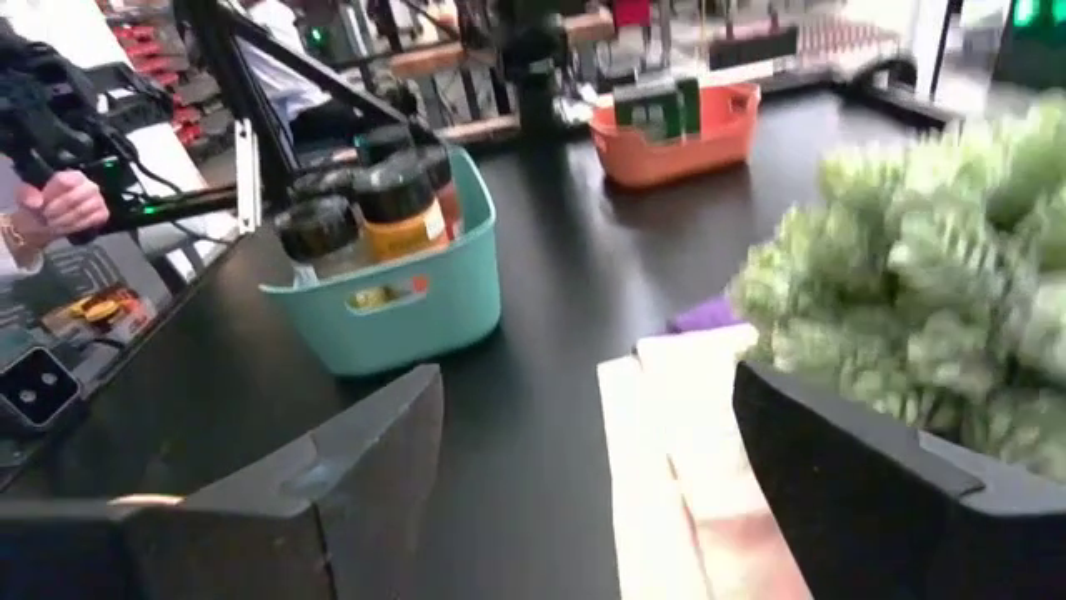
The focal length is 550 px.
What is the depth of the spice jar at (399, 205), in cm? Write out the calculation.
True size ≈ 4.5 cm
Edges: (362, 214), (435, 198)
Size in the image = sqrt((435 - 362)^2 + (214 - 198)^2) = 75 px
Depth = focal length * true size / size in the image = 550 * 4.5 / 75 = 33.0 cm
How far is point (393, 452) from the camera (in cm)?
8.0
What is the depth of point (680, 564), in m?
0.20
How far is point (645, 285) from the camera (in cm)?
36.8
